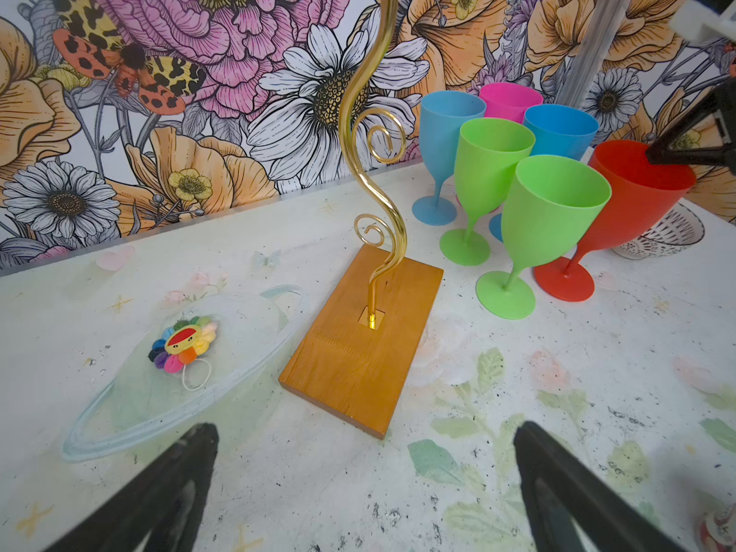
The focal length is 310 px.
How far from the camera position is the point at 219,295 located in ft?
1.380

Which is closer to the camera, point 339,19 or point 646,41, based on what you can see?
point 339,19

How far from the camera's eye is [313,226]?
509mm

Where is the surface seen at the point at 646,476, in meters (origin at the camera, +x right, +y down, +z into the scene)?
(0.252, 0.169, 0.289)

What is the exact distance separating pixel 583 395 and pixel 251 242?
18.44 inches

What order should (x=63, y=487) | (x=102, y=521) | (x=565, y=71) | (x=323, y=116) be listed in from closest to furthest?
1. (x=102, y=521)
2. (x=63, y=487)
3. (x=323, y=116)
4. (x=565, y=71)

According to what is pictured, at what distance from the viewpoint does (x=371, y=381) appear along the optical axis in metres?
0.323

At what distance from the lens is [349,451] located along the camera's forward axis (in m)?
0.302

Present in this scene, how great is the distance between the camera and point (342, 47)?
1.551ft

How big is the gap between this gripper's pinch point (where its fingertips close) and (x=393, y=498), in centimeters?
22.8

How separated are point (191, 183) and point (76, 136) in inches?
5.75

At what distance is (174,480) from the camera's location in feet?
0.246

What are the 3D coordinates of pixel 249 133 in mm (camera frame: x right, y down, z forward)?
(-193, -218, 498)

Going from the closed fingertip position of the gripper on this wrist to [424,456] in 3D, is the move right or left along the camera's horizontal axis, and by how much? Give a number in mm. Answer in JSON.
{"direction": "right", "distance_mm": 55}

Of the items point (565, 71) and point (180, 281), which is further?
point (565, 71)

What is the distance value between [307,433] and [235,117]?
0.435 m

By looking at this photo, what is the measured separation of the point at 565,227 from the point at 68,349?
0.556 m

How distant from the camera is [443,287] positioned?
42.5cm

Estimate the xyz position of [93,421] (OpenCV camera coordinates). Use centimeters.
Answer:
(-28.0, 13.8, 31.9)

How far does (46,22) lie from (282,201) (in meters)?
0.329

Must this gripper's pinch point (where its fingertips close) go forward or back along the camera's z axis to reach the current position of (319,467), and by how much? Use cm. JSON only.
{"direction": "forward", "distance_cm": 19.8}

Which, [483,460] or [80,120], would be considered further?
[80,120]

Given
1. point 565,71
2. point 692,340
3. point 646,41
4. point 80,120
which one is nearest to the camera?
point 692,340

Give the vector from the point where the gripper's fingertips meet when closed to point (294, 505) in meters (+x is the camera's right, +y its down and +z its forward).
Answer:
(-0.063, 0.139, 0.180)

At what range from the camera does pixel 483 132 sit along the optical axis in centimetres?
38.7

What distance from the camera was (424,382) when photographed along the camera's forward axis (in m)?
0.343

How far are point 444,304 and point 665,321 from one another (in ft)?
0.891
